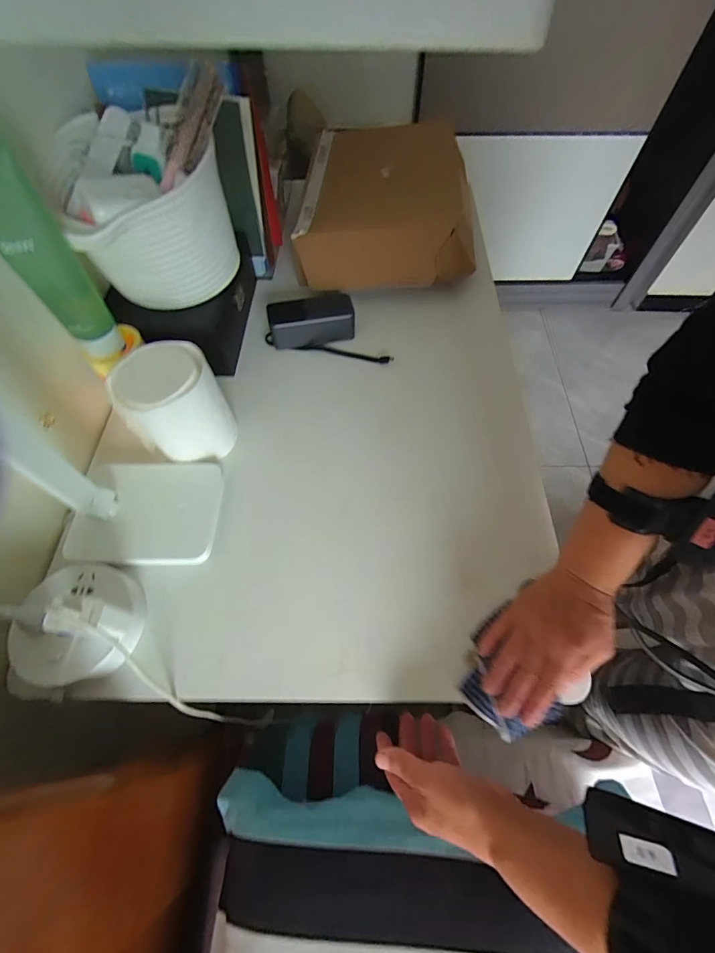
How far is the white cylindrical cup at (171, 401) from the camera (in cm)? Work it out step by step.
Endpoints: (110, 401), (227, 401)
Actual size ≈ 13.9 cm
Size in the image = 227 - 110 = 117 px
Focal length ≈ 380 px
Distance = focal length × actual size / size in the image = 380 × 13.9 / 117 = 45.1 cm
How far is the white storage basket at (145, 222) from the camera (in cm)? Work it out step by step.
Endpoints: (61, 127), (231, 282)
Actual size ≈ 28.7 cm
Size in the image = √((231 - 61)² + (282 - 127)²) = 230 px
Distance = focal length × actual size / size in the image = 380 × 28.7 / 230 = 47.4 cm
